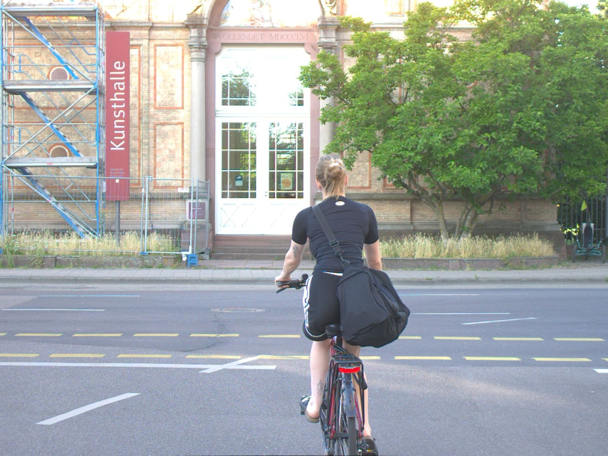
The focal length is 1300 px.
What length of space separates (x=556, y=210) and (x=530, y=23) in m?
5.95

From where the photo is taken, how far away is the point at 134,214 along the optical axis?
36.0m

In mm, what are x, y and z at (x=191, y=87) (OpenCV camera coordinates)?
(-3118, -3868, 36039)

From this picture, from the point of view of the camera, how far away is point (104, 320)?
57.2 ft

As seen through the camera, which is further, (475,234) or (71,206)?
(71,206)

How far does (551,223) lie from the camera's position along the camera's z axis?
36.0 meters

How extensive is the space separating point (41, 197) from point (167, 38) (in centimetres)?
560

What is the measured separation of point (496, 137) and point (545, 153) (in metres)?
1.22

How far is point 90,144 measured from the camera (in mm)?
36026

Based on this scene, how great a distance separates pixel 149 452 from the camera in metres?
8.22

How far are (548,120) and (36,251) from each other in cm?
1279

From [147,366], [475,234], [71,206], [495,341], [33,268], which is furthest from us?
[71,206]

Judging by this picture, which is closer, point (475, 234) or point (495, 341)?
point (495, 341)

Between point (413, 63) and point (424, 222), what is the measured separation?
14.4 feet

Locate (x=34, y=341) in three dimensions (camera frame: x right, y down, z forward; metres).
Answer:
(-3.07, 1.29, 14.78)

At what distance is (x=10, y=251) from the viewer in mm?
31558

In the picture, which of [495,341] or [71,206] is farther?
[71,206]

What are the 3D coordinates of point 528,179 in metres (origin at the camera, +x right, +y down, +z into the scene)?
(5.51, -1.17, 32.15)

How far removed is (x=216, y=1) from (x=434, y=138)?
27.3 ft

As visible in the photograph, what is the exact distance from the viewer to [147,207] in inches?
1415

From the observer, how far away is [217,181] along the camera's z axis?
36.0 m

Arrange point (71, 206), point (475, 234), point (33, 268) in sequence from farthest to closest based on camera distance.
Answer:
point (71, 206)
point (475, 234)
point (33, 268)

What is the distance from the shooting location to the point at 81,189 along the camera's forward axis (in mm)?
36063
